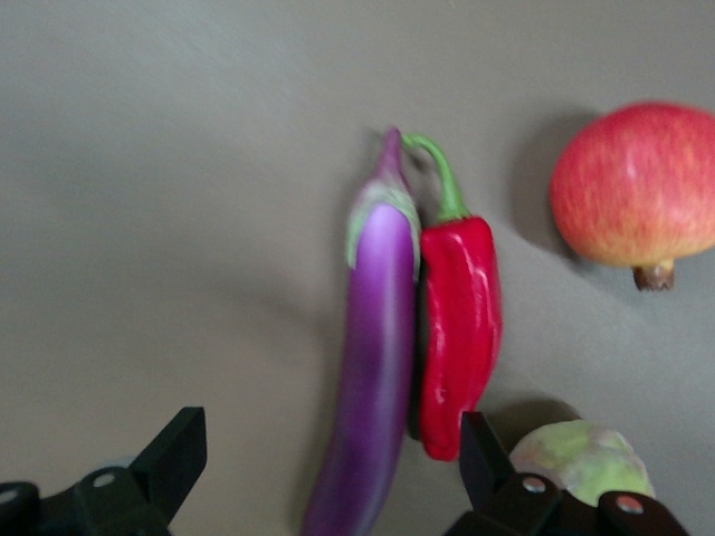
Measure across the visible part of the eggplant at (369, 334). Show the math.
Real size ≈ 3.6 cm
Opposite edges: (345, 331), (413, 342)
Size in pixels = √((413 - 345)² + (342 - 331)²) = 69 px
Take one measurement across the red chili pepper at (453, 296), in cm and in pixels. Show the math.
Real size ≈ 3.5 cm
Opposite edges: (428, 298), (499, 294)
Size in pixels = √((499 - 428)² + (298 - 294)²) = 71 px
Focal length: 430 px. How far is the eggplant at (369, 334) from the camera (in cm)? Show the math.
Depth = focal length · real size / size in pixels = 430 · 3.6 / 69 = 22.4 cm
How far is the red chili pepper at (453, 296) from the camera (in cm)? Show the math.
Depth = focal length · real size / size in pixels = 430 · 3.5 / 71 = 21.2 cm
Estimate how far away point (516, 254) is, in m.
0.246
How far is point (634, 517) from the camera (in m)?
0.091
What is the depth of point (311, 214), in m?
0.247
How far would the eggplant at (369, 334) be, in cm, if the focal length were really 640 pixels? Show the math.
Depth = focal length · real size / size in pixels = 640 · 3.6 / 69 = 33.4 cm
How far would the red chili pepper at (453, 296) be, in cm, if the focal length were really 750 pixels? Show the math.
Depth = focal length · real size / size in pixels = 750 · 3.5 / 71 = 37.0 cm
